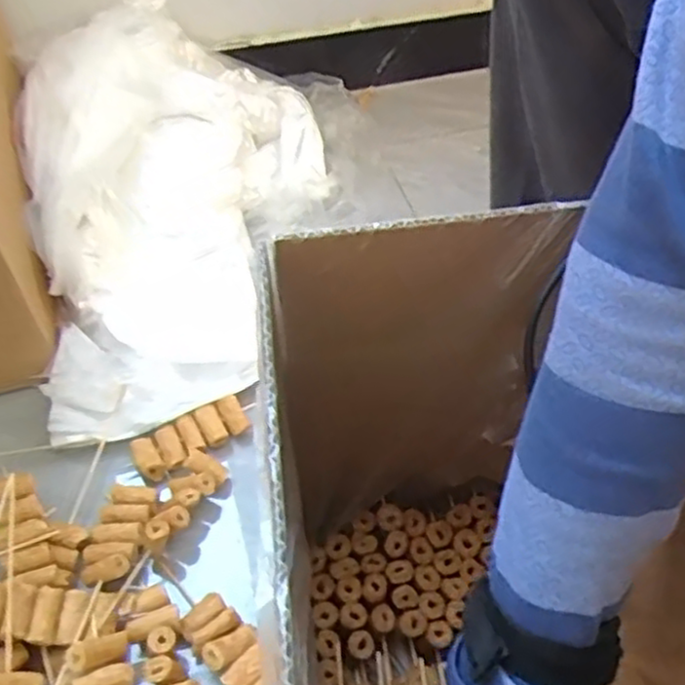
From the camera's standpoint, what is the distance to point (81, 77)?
28.01 inches

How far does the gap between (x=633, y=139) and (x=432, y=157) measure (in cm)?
67.2

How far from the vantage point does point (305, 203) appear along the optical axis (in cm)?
79.2

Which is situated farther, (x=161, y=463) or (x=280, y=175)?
(x=280, y=175)

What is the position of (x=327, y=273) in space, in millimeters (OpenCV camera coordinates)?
(-7, -35, 379)

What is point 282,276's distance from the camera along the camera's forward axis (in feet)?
1.227

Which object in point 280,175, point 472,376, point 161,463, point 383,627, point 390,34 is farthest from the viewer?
point 390,34

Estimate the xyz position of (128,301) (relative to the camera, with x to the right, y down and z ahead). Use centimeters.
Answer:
(-19.5, -3.7, 68.7)

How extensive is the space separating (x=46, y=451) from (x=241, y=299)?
0.226 meters

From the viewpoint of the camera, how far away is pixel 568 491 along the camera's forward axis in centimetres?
29.2

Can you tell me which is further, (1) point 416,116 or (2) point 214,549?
(1) point 416,116

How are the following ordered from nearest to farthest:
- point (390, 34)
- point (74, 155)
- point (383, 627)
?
point (383, 627) < point (74, 155) < point (390, 34)

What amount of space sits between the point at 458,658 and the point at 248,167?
0.580m

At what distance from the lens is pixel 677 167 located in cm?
24.7

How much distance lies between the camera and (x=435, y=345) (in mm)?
434

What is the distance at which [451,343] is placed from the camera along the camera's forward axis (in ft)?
1.418

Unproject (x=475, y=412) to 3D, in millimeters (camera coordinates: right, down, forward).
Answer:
(84, 44, 473)

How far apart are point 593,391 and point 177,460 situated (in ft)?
1.410

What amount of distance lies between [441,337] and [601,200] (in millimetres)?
165

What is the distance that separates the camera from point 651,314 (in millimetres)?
263

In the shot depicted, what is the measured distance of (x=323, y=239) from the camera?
1.174 ft

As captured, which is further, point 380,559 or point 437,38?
point 437,38

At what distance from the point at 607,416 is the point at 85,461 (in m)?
0.492
